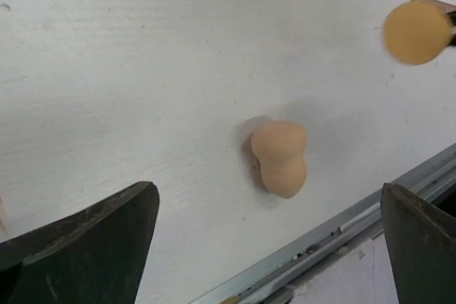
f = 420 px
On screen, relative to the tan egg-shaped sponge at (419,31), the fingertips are lower.
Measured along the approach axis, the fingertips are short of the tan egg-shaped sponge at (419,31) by 124mm.
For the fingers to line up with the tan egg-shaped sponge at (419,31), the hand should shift 85mm to the right.
